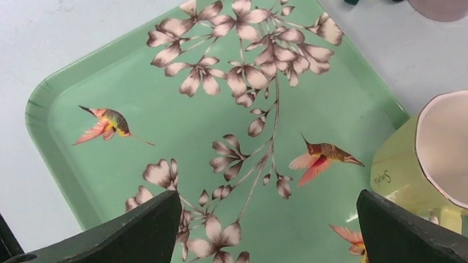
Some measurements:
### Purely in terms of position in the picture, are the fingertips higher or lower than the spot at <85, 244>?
higher

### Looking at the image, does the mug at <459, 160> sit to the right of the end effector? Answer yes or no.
yes

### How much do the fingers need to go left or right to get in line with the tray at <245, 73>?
0.025 metres left

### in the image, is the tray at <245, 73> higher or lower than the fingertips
higher

